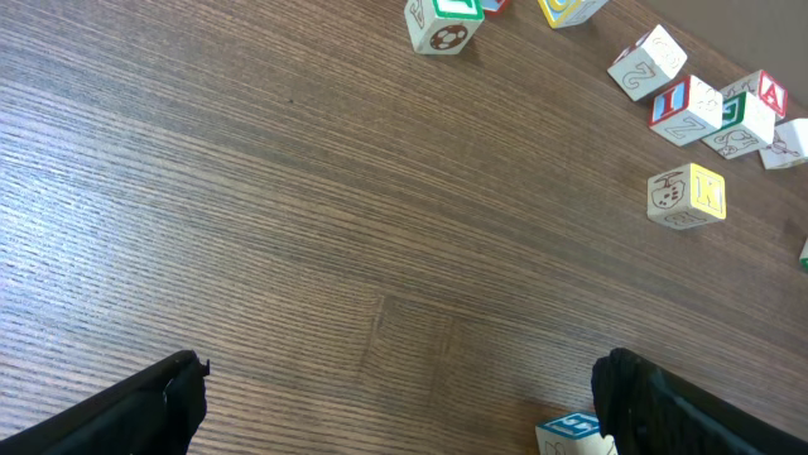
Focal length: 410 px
finger-to-yellow cube at (686, 190) gap ... 238 mm
